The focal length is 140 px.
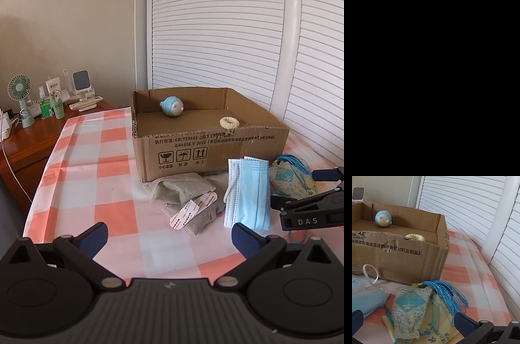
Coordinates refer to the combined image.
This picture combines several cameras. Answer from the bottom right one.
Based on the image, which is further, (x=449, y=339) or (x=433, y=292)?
(x=433, y=292)

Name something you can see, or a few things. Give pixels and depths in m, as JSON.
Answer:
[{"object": "yellow cloth", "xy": [438, 331], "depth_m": 0.153}, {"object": "blue tassel", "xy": [446, 293], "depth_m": 0.188}]

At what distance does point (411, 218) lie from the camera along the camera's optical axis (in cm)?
40.5

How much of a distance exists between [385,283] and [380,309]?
0.05 meters

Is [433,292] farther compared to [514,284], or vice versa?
[514,284]

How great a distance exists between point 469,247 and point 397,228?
216 mm

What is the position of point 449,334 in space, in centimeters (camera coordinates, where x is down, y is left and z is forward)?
(8.8, -1.9, 15.4)

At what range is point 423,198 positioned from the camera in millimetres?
920

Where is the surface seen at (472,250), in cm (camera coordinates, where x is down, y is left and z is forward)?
(-2.8, -10.7, 40.7)

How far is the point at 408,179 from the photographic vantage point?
35.71 inches

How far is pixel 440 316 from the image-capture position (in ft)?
0.55

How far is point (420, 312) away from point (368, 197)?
0.97 meters

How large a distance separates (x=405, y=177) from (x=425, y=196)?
222 millimetres

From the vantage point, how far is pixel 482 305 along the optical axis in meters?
0.22

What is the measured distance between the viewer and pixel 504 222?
357mm

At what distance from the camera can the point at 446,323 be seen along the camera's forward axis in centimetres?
16.5

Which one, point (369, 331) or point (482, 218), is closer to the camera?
point (369, 331)

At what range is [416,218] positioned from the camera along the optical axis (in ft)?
1.33
